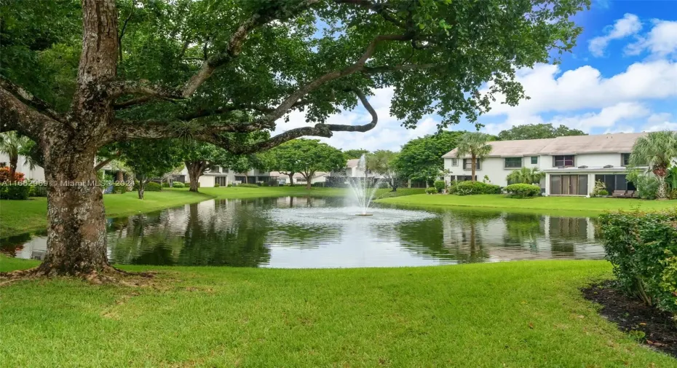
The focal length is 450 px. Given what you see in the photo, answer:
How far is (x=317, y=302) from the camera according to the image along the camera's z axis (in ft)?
22.4

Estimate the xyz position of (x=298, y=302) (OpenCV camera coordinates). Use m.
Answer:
(-0.61, 1.79, 6.85)

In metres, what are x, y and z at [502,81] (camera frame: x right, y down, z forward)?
(4.10, -2.55, 11.28)

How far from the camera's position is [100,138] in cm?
821

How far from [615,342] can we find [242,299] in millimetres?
5013

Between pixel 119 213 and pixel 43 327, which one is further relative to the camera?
pixel 119 213

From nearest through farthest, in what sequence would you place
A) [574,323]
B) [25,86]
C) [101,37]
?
[574,323], [101,37], [25,86]

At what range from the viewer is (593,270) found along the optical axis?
30.5ft

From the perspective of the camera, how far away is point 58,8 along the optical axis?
1141cm

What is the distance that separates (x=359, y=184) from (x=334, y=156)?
6522mm

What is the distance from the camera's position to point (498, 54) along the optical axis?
1013 centimetres

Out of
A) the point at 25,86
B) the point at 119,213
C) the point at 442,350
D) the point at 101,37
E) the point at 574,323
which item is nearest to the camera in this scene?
the point at 442,350

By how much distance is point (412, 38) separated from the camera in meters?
9.50

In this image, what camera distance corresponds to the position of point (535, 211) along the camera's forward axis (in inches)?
1316

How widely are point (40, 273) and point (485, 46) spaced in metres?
9.50

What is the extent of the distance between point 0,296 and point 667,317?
31.0 ft

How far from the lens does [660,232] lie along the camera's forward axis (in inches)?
219

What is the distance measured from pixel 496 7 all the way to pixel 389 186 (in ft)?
218

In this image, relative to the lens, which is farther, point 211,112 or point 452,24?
point 211,112

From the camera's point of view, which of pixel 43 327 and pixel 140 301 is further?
pixel 140 301

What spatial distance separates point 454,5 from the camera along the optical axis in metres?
7.84

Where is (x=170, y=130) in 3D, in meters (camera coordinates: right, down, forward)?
(-3.13, -1.00, 8.41)

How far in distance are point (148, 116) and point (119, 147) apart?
15.1ft
